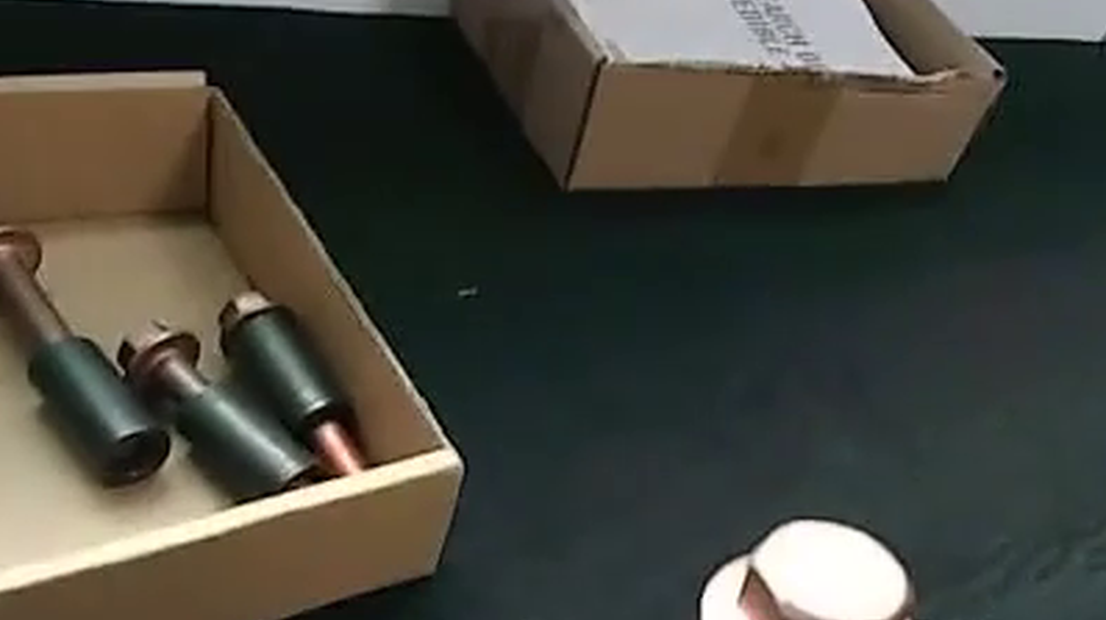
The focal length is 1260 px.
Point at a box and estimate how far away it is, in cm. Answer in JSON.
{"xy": [737, 118], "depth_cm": 52.1}
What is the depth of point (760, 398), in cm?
46.1
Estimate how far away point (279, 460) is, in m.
0.35
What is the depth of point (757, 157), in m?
0.55
